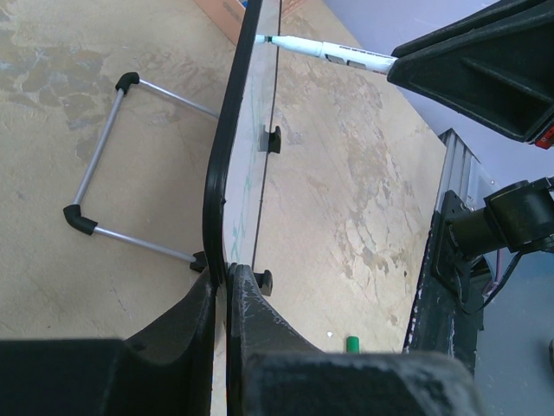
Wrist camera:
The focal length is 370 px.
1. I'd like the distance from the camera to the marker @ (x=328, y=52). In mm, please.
213 millimeters
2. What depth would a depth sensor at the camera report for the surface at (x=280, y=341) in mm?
80 millimeters
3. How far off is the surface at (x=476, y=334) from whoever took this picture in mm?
511 millimeters
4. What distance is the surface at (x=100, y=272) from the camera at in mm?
250 millimeters
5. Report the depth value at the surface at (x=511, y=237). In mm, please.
491 millimeters
